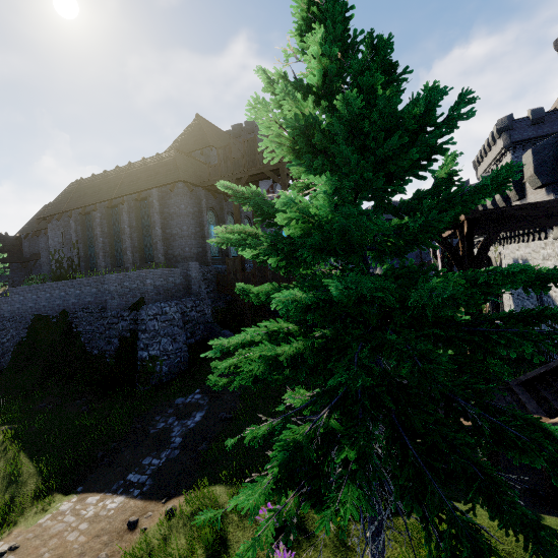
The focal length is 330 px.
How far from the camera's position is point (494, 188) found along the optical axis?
12.6ft

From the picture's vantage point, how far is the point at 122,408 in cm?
1504

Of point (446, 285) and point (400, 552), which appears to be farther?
point (400, 552)

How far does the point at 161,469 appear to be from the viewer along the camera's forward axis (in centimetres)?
1097

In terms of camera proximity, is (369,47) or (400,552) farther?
(400,552)

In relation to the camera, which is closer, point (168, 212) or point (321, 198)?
point (321, 198)

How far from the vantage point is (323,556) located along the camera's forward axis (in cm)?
721

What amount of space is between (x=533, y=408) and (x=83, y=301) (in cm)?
2201

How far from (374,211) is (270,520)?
4.41 meters

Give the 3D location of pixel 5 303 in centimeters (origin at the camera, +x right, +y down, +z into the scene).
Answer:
(-2012, 175, 2317)

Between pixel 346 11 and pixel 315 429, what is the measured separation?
6.22m

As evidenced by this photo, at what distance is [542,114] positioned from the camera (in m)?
40.7

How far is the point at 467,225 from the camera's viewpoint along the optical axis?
22.0 feet

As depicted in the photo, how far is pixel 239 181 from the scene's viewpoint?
2414 centimetres

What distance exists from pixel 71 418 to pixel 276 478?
50.1 ft

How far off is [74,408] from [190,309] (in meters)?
7.49

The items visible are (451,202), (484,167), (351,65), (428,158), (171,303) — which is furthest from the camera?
(484,167)

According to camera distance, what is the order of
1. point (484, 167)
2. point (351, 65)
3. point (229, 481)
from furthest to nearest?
point (484, 167)
point (229, 481)
point (351, 65)

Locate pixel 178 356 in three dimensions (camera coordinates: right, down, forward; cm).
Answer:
(-533, 402, 1707)

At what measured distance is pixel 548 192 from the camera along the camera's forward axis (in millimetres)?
16077

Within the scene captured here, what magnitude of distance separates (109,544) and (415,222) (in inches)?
422

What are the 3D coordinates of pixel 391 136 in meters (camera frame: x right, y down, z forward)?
(1.32, -1.68, 3.82)

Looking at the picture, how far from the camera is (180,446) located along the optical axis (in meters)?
11.7
